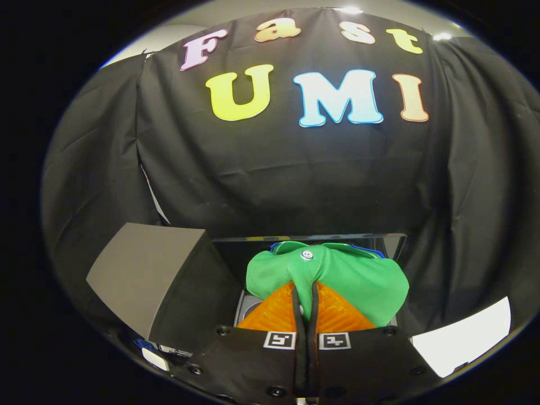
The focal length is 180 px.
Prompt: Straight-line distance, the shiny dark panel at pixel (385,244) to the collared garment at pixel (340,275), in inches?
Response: As the crow flies, the shiny dark panel at pixel (385,244) to the collared garment at pixel (340,275) is 9 inches.

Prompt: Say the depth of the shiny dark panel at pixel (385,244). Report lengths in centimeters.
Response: Relative to the camera, the shiny dark panel at pixel (385,244) sits at a depth of 28 centimeters.

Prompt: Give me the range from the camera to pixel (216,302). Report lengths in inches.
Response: From where the picture was taken, pixel (216,302) is about 14 inches away.

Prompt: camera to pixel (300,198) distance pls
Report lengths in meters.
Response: Relative to the camera, pixel (300,198) sits at a depth of 0.89 meters.

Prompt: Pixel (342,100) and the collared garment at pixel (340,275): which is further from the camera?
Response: Between pixel (342,100) and the collared garment at pixel (340,275), the greater distance from the camera belongs to pixel (342,100).

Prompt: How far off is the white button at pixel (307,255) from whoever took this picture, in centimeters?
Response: The white button at pixel (307,255) sits 14 centimeters from the camera.

